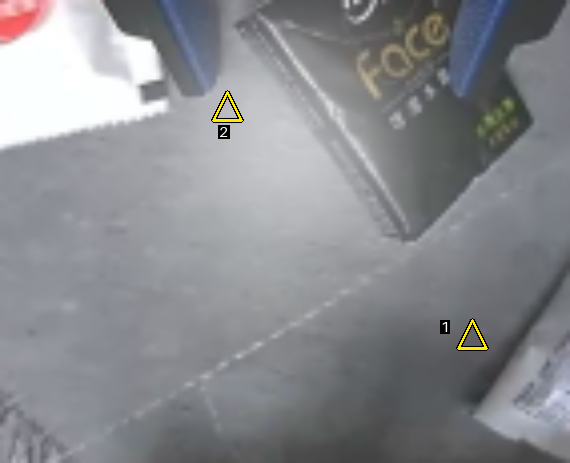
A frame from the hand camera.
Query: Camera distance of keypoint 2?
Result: 5.0 inches
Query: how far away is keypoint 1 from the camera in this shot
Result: 6.0 inches
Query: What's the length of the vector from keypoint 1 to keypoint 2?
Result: 3.8 inches
